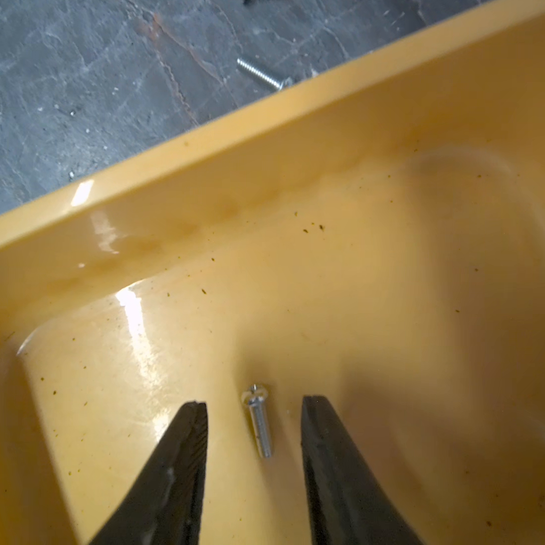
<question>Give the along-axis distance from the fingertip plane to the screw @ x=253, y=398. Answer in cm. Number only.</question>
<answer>2.4</answer>
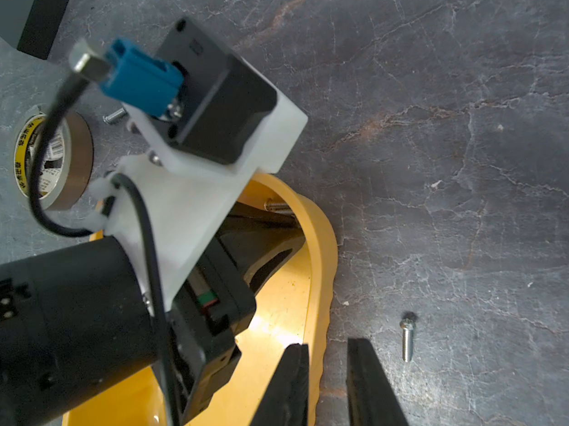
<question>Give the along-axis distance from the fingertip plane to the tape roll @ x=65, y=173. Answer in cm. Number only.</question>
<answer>20.1</answer>
